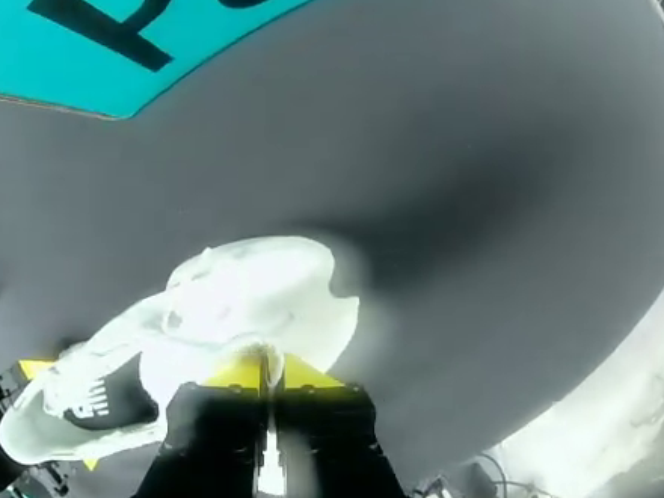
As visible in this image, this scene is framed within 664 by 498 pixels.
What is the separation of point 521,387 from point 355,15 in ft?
0.99

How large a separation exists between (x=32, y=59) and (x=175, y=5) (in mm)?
73

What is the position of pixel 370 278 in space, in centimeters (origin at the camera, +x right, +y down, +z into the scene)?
(2.4, 1.8, 19.8)

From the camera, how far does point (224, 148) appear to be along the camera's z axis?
18.3cm

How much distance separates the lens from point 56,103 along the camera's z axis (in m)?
0.11

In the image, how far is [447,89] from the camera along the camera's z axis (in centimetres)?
17.4

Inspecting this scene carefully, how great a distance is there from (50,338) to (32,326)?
0.107 feet

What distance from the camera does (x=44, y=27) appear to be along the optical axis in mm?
62

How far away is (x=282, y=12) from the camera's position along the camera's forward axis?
161 millimetres

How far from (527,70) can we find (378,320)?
206mm

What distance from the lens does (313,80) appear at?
174 mm

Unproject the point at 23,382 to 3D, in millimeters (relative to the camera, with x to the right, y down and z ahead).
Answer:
(-386, 187, 238)

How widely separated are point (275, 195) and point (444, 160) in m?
0.11

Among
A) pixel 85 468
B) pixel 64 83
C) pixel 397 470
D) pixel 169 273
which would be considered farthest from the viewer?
pixel 85 468

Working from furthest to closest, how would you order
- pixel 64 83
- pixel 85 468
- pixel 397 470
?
pixel 85 468, pixel 397 470, pixel 64 83

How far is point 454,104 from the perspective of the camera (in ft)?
0.58

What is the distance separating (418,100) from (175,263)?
0.628 ft

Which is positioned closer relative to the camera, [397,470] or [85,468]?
[397,470]

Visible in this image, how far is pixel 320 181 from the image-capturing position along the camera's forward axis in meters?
0.19

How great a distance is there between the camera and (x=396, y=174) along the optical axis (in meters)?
0.18

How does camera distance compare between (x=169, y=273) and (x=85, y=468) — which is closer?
(x=169, y=273)

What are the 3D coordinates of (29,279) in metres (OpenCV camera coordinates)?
(-0.290, 0.036, 0.205)

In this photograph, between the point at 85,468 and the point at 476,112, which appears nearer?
the point at 476,112
